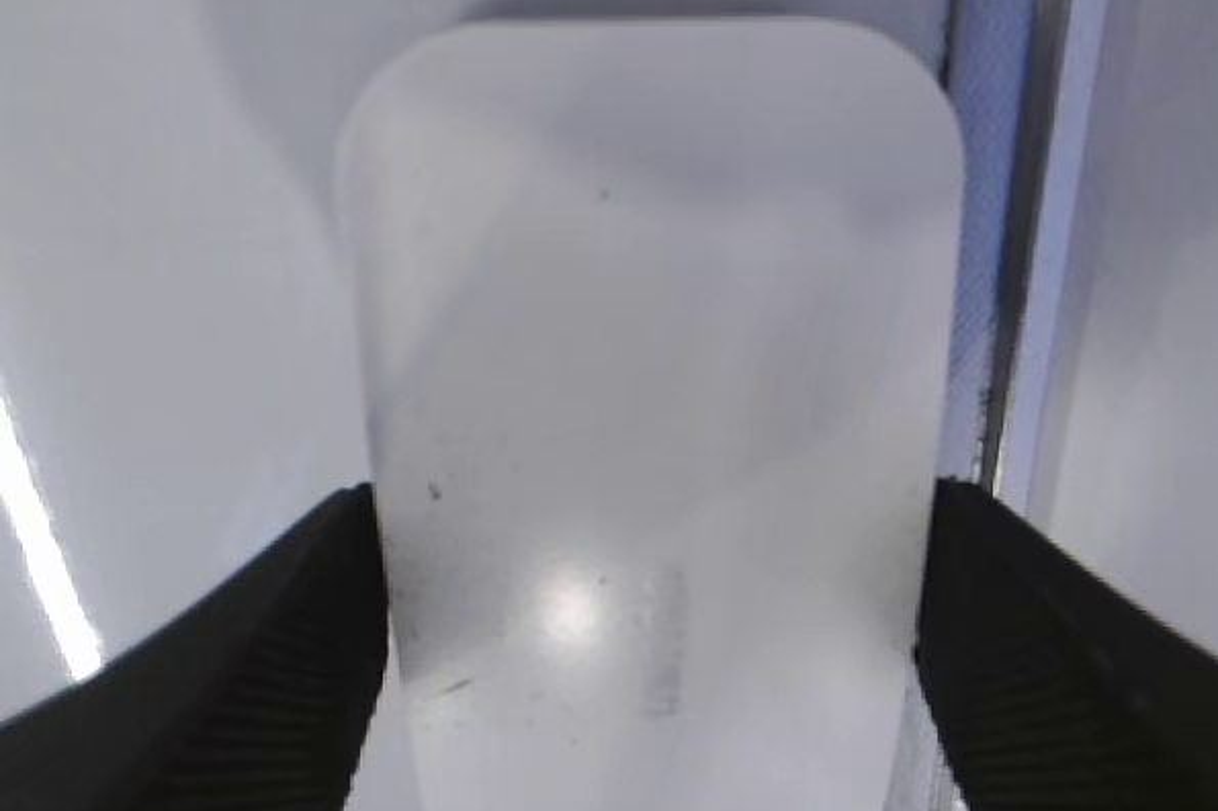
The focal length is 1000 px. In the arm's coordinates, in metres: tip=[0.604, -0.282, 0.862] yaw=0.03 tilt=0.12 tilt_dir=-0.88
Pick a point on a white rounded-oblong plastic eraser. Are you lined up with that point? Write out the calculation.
White rounded-oblong plastic eraser: pixel (651, 246)
Spot straight below the gripper: (650, 548)
Error right in the image ~ 0.000 m
Error up in the image ~ 0.039 m
Image right, in the arm's axes = (cos(yaw), sin(yaw)) = (cos(0.03), sin(0.03)) = (1.000, 0.030)
Image up, in the arm's axes = (-sin(yaw), cos(yaw)) = (-0.030, 1.000)
Move = error right * image right + error up * image up = 0.000 * (1.000, 0.030) + 0.039 * (-0.030, 1.000) = (-0.001, 0.039) m
Goal = tip + move = (0.604, -0.282) + (-0.001, 0.039) = (0.603, -0.243) m
Distance to move = sqrt((-0.001)**2 + 0.039**2) = 0.039 m
Lined up (within 0.02 m)? 0.039 >= 0.02, so no
